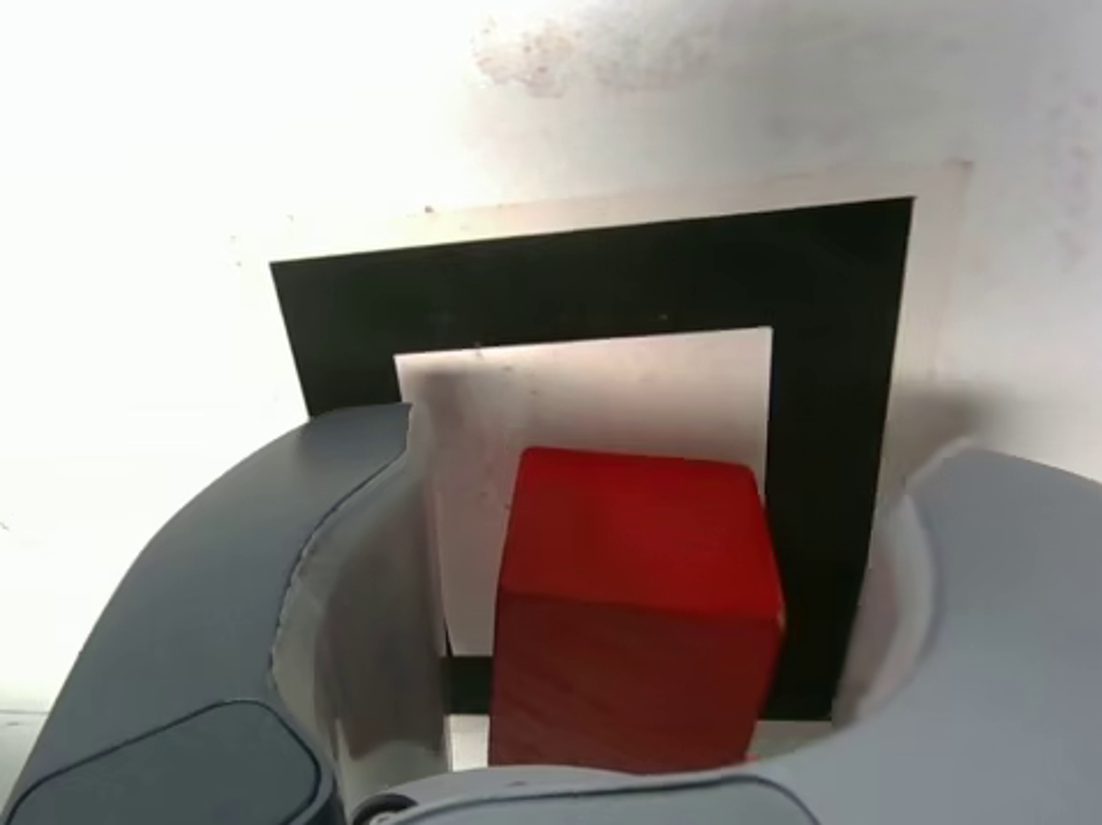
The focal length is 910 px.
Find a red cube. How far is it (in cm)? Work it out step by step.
Location: (638, 588)
Edges: (496, 604), (782, 622)
Apparent size = √((782 - 496)² + (622 - 604)²) = 287 px
Physical size ≈ 3.9 cm
Depth = focal length · physical size / apparent size = 910 · 3.9 / 287 = 12.4 cm
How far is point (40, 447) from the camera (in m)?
0.180
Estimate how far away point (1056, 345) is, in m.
0.134
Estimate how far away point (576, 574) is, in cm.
13.0
